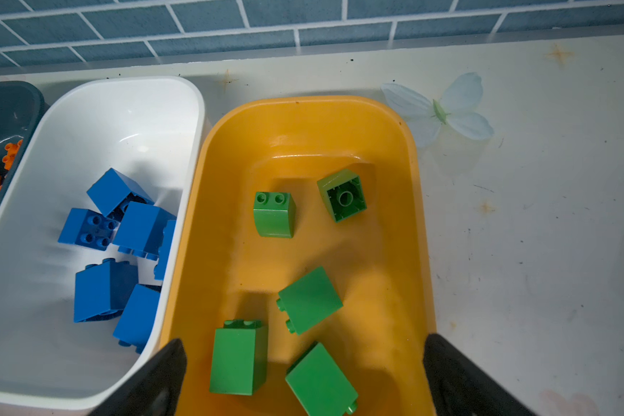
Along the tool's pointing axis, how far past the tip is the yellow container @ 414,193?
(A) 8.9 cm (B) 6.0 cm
(A)
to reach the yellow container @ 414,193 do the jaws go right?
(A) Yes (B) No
(A)
